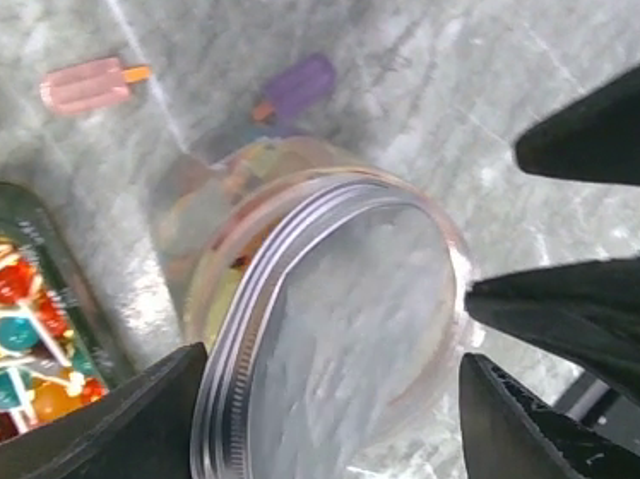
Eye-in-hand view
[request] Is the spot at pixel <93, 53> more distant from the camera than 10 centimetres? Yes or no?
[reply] yes
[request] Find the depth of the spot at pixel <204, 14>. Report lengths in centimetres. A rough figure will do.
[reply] 24 centimetres
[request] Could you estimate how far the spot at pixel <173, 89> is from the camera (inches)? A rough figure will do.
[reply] 10 inches
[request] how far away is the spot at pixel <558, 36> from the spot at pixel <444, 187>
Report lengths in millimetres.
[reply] 81 millimetres
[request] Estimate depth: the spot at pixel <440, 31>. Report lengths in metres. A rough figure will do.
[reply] 0.27 metres
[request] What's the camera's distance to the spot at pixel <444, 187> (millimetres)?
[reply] 291 millimetres
